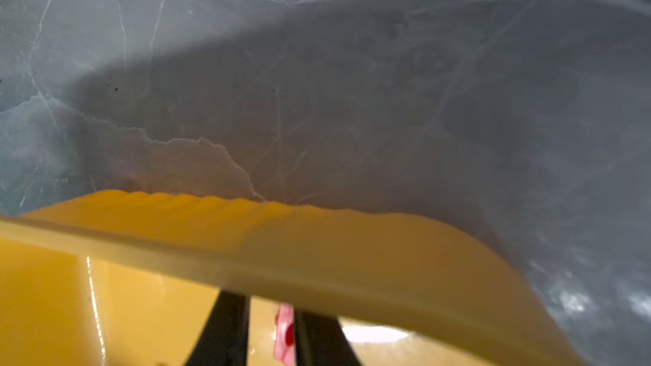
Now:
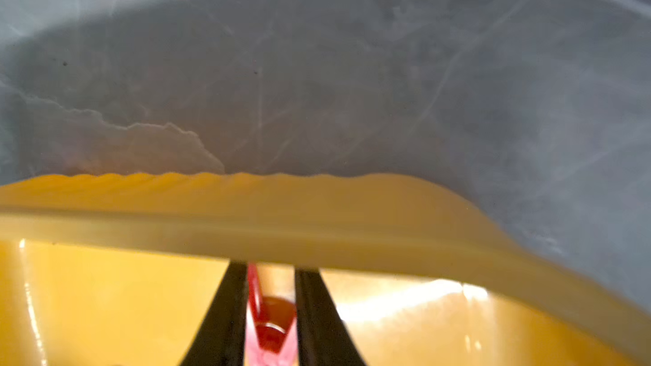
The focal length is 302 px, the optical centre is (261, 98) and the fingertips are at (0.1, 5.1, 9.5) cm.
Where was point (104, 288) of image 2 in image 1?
[153, 293]
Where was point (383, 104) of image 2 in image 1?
[391, 115]
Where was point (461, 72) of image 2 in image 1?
[465, 82]
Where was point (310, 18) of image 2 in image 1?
[320, 39]
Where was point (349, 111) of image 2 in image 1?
[359, 122]
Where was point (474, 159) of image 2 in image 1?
[481, 167]
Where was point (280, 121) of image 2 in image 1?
[297, 134]
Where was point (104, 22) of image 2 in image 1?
[146, 52]
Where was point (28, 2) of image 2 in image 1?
[87, 39]
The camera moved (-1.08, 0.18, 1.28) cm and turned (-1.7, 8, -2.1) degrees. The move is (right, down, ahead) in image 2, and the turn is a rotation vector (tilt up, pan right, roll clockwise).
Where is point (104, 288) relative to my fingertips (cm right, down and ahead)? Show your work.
Match in image 1: (153, 293)
Lens distortion: small, but non-square pixels can throw off triangulation
Depth ≈ 14.8 cm
Right of the camera ≈ -7.8 cm
Down from the camera ≈ 8.7 cm
Offset = (right, down, depth) - fingertips = (-7.8, 8.7, 14.8) - (0.1, 5.1, 9.5) = (-7.9, 3.6, 5.3) cm
Between the fingers? no
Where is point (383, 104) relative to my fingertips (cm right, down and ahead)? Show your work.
Match in image 1: (391, 115)
Lens distortion: small
Without the rotation = (391, 115) rotated by (1.7, -8, 2.1) degrees = (343, 109)
Disparity in x = 343 - 383 = -40 px
Pixels from centre = 343 - 261 = 82 px
Depth = (focal length · move right - pixels from centre · move ahead) / disparity = (302 · (-1.08) - 82 · 1.28) / (-40) = (-326.16 - 104.96) / (-40) = -431.12 / (-40) = 10.8 cm
Right of the camera = (x - centre x) · depth / focal length = (383 - 261) · 10.8 / 302 = 4.4 cm
Down from the camera = (y - centre y) · depth / focal length = (104 - 98) · 10.8 / 302 = 0.2 cm
Offset = (right, down, depth) - fingertips = (4.4, 0.2, 10.8) - (0.1, 5.1, 9.5) = (4.3, -4.9, 1.3) cm
Between the fingers? no
